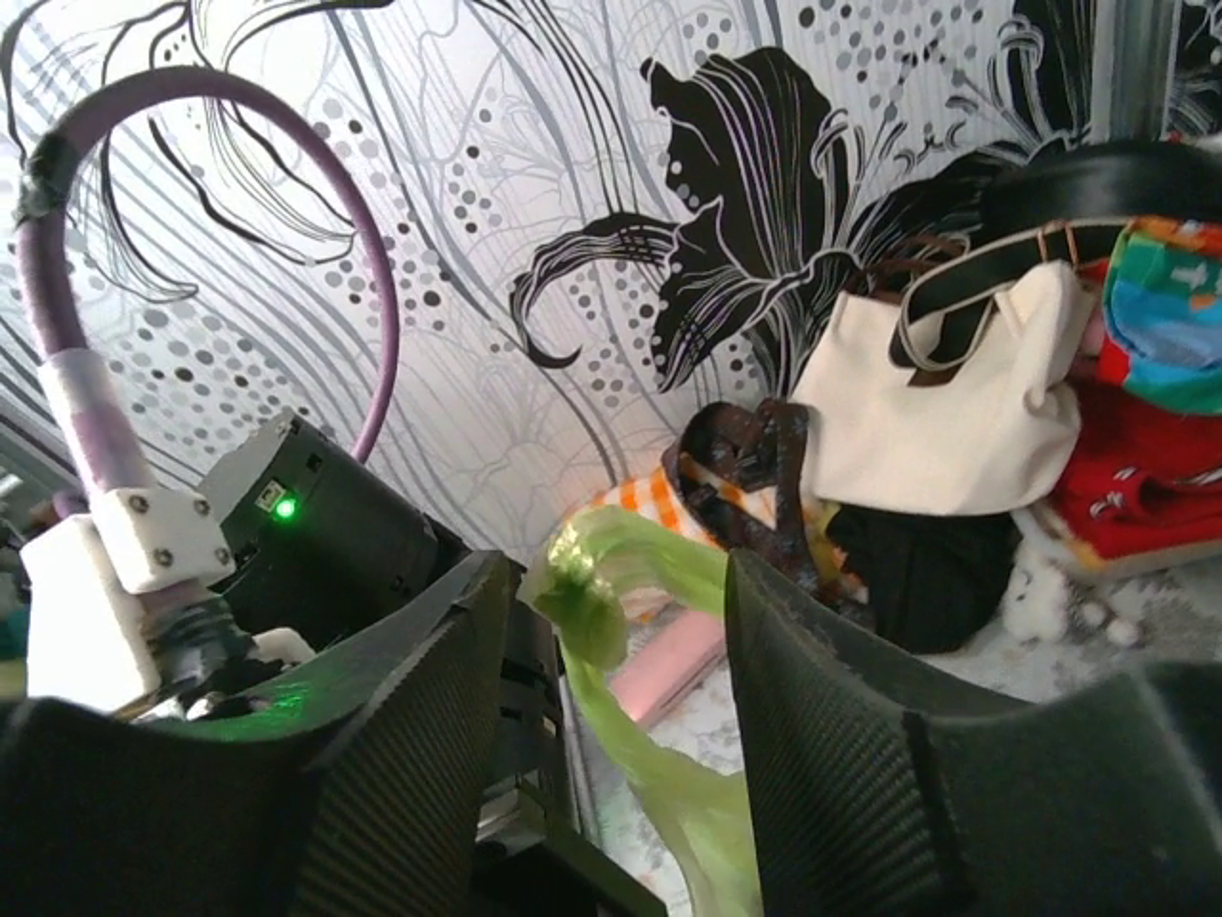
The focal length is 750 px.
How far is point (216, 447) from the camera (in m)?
0.727
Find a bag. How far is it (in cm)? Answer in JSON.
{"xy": [978, 444], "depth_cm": 59.3}
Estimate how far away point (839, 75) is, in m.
0.632
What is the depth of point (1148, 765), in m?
0.035
